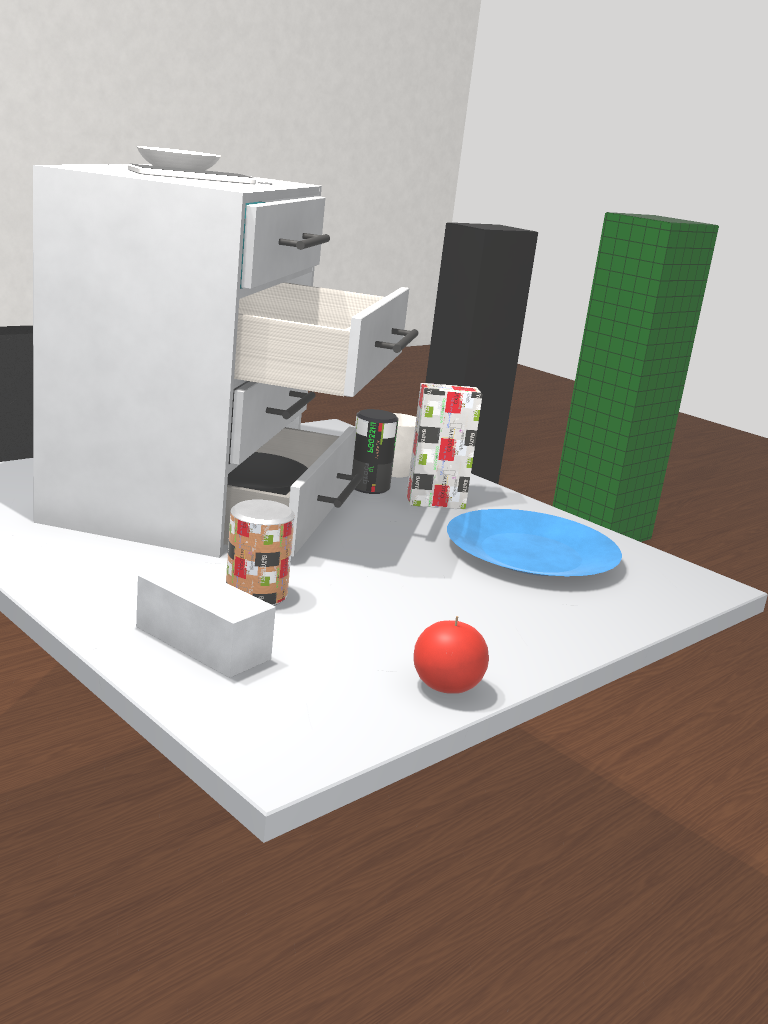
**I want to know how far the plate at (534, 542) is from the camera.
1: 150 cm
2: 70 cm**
1

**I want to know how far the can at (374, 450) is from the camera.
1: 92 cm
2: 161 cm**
2

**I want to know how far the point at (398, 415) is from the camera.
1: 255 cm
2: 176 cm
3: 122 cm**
2

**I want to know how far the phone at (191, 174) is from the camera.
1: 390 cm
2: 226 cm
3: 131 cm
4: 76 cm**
3

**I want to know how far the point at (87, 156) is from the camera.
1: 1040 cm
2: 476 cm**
2

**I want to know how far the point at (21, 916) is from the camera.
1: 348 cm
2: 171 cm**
2

